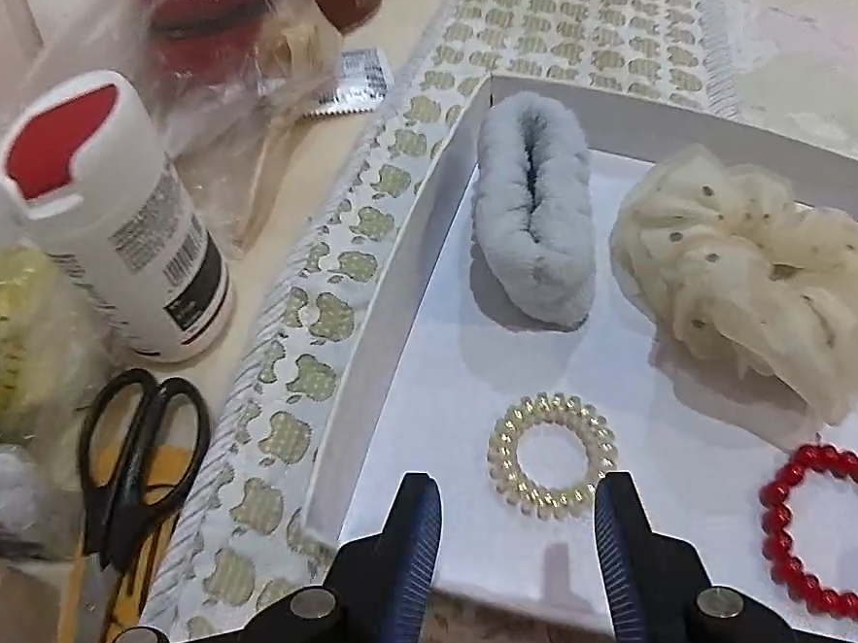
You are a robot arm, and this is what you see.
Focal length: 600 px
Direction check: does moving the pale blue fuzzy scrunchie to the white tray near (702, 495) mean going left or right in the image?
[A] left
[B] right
B
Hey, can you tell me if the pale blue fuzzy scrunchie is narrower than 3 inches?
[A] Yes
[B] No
A
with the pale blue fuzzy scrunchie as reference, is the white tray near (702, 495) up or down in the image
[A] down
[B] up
A
